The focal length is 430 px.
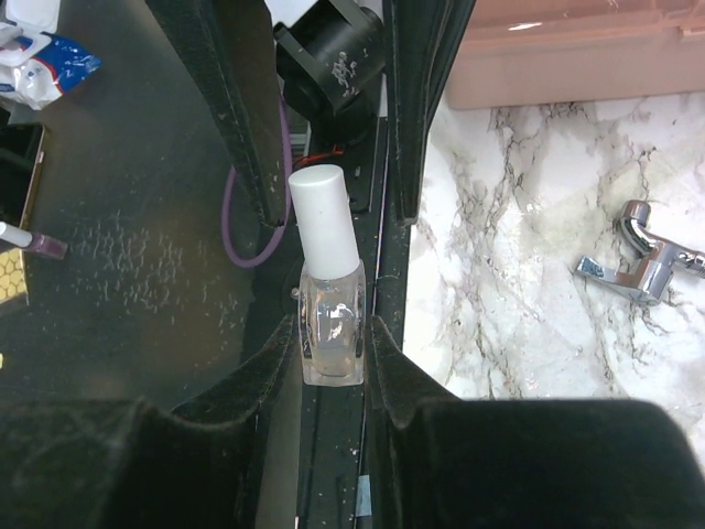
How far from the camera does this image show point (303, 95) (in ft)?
1.15

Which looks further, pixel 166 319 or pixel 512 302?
pixel 166 319

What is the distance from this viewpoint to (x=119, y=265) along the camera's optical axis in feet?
1.55

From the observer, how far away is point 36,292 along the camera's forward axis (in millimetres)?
485

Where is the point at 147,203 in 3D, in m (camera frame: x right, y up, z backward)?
(-0.236, 0.072, -0.488)

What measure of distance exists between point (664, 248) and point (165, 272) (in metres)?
0.47

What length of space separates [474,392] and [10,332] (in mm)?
501

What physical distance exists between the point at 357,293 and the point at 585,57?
0.34 meters

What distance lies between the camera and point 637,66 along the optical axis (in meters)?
0.36

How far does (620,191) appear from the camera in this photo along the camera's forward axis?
391 mm

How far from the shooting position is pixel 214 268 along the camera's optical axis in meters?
0.45

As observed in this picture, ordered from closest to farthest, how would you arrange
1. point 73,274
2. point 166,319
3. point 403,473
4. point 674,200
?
point 403,473, point 674,200, point 166,319, point 73,274

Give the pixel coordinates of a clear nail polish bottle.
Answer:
(331, 322)

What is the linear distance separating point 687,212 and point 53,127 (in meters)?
0.71

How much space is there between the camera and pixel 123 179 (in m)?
0.50

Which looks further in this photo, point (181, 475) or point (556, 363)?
point (556, 363)

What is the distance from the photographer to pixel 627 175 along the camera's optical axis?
0.39 metres

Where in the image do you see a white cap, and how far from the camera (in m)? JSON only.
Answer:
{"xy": [323, 220], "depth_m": 0.118}

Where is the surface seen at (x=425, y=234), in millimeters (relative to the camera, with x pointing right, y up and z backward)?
(68, 31, -416)
